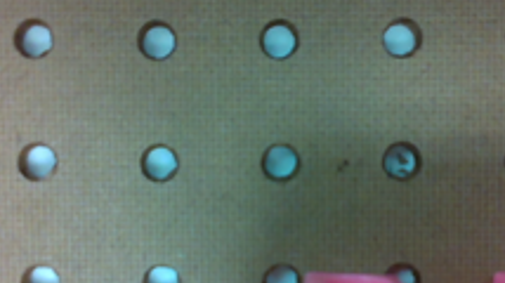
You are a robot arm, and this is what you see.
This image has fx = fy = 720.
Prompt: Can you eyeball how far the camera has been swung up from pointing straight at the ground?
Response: roughly 3 degrees

